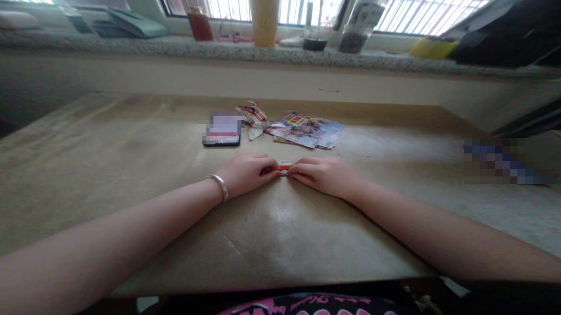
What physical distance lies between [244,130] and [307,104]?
0.800ft

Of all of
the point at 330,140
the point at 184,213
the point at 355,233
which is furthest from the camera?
the point at 330,140

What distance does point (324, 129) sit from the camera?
41.4 cm

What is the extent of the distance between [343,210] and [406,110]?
0.499 metres

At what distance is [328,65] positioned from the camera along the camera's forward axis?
1.417 feet

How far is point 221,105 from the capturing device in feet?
1.514

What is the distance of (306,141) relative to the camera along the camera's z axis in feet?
1.203

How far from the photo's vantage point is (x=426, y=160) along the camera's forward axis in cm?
35.2

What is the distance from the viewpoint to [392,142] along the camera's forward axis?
1.301ft

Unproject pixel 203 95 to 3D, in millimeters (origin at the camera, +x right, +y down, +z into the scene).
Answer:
(-246, -263, 500)

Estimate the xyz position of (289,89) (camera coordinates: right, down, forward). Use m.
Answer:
(0.027, -0.297, 0.523)

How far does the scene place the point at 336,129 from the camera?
0.417 meters

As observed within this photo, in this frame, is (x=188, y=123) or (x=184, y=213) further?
(x=188, y=123)

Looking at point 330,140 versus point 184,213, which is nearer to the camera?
point 184,213

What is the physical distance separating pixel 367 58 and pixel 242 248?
61.7 centimetres

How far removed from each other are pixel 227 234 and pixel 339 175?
0.629 ft

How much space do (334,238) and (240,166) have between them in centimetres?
19.2

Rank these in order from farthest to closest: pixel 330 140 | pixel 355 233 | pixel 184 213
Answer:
pixel 330 140
pixel 355 233
pixel 184 213

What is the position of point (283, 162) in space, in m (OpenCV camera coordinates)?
(0.005, 0.015, 0.304)

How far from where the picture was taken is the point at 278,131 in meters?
0.392

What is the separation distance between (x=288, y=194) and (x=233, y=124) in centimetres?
28.8

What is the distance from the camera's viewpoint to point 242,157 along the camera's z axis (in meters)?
0.249
